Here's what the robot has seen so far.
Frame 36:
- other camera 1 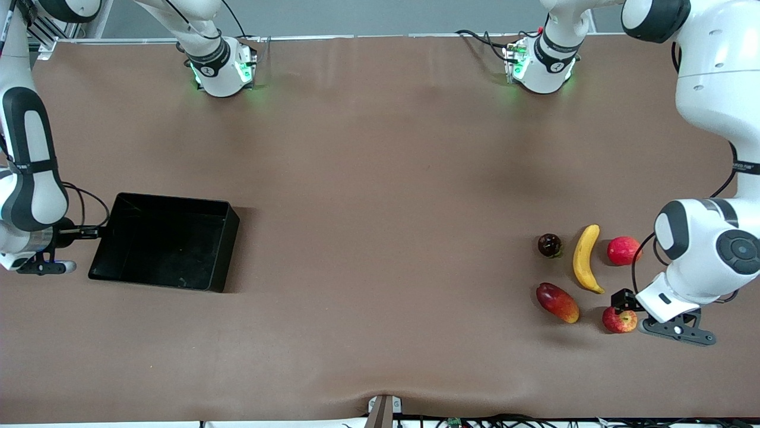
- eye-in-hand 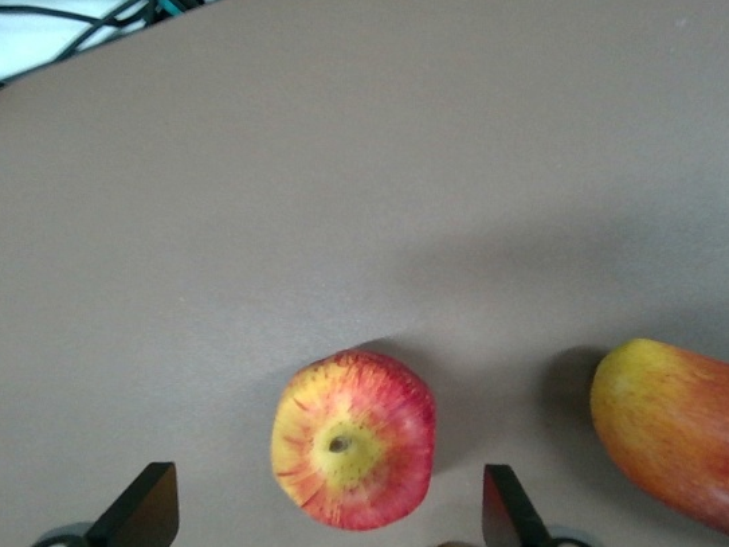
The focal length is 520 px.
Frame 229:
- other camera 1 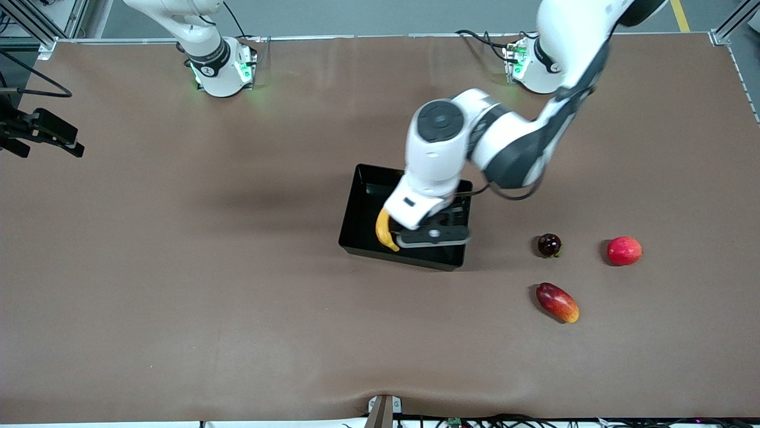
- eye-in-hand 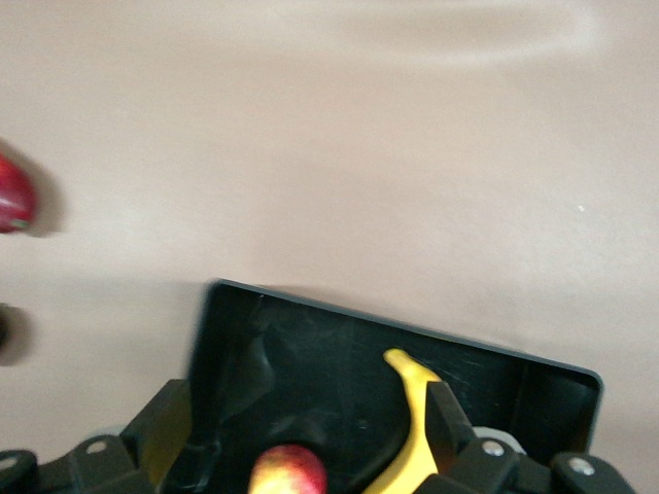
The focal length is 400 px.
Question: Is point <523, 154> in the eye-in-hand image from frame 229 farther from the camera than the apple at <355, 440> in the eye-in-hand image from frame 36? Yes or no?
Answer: Yes.

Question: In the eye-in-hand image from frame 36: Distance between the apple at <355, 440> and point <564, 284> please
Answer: ~124 millimeters.

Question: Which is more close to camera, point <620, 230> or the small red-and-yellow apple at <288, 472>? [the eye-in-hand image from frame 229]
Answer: The small red-and-yellow apple at <288, 472>.

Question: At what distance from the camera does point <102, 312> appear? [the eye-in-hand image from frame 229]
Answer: ~412 millimeters.

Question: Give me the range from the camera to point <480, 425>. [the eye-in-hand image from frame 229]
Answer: ~402 millimeters.

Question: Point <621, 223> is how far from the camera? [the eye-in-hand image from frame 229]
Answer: ~408 millimeters.

